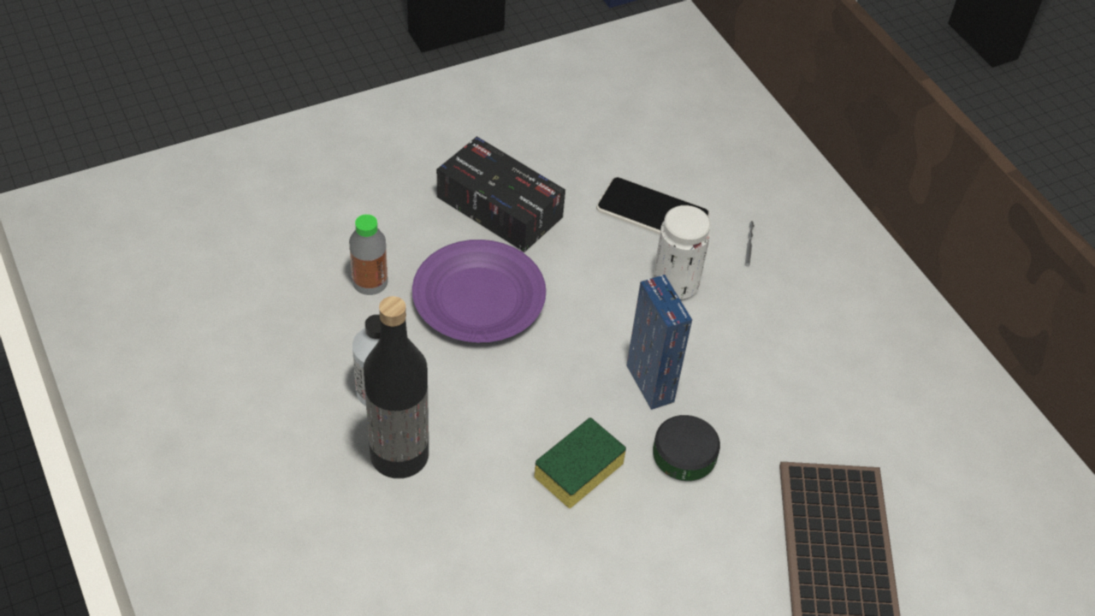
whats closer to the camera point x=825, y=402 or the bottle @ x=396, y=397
bottle @ x=396, y=397
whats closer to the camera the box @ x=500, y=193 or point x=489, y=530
point x=489, y=530
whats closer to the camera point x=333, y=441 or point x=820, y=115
point x=333, y=441
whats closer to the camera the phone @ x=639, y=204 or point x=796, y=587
point x=796, y=587
